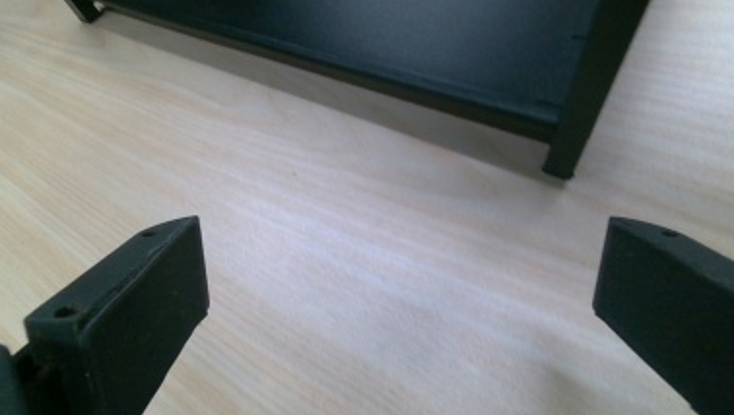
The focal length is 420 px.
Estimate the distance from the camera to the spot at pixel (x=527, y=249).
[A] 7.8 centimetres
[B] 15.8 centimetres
B
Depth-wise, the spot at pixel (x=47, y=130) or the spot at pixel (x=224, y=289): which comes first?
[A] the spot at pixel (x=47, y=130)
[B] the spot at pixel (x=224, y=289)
B
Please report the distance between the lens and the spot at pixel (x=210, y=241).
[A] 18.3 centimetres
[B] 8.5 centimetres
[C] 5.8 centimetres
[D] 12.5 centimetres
A
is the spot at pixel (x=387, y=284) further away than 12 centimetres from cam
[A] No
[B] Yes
B
